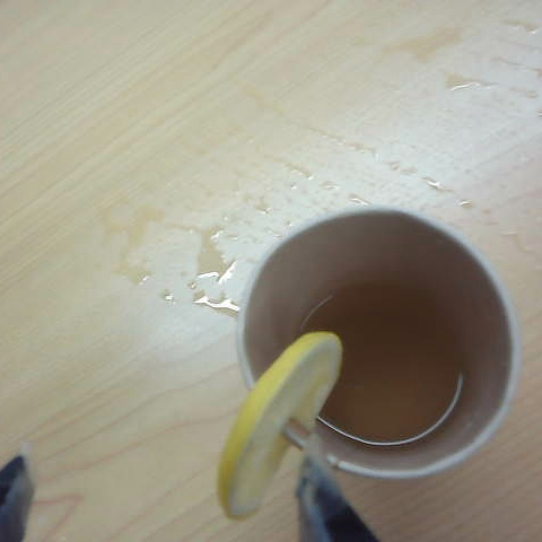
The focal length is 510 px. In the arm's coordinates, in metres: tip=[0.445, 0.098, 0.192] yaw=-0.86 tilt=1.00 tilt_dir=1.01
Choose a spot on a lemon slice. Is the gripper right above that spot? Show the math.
Lemon slice: at (278, 435)
Where the gripper would land: (221, 485)
Error right in the image ~ 0.010 m
Error up in the image ~ 0.013 m
Image right, in the arm's axes = (cos(yaw), sin(yaw)) = (cos(-0.86), sin(-0.86)) = (0.652, -0.758)
Image up, in the arm's axes = (-sin(yaw), cos(yaw)) = (0.758, 0.652)
Move = error right * image right + error up * image up = 0.010 * (0.652, -0.758) + 0.013 * (0.758, 0.652) = (0.016, 0.001) m
Target = tip + move = (0.445, 0.098) + (0.016, 0.001) = (0.461, 0.099) m
Length of the move = sqrt(0.016**2 + 0.001**2) = 0.016 m
Lined up (within 0.02 m)? 0.016 < 0.02, so yes
